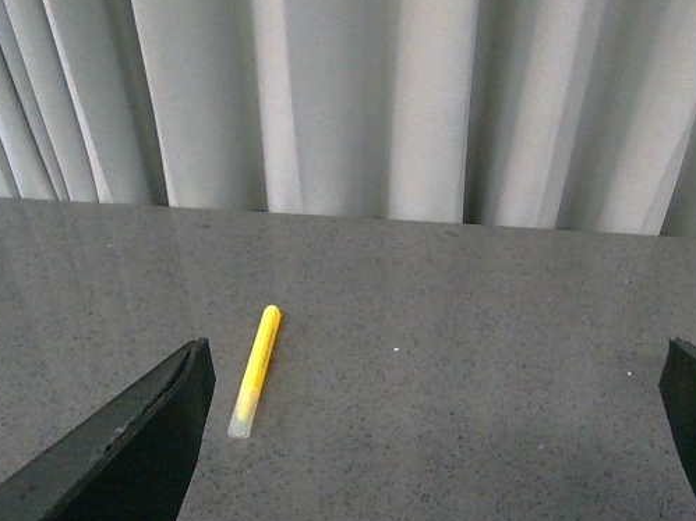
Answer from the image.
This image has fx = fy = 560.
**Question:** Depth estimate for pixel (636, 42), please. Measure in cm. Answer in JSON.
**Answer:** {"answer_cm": 55.7}

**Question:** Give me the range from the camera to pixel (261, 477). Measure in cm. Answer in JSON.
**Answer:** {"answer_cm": 37.0}

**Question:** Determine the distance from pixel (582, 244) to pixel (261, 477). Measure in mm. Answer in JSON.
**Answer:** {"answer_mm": 447}

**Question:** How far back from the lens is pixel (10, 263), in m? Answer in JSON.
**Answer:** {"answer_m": 0.589}

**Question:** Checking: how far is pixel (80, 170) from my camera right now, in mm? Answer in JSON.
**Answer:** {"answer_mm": 689}

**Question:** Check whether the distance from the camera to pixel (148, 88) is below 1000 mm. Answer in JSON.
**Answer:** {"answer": true}

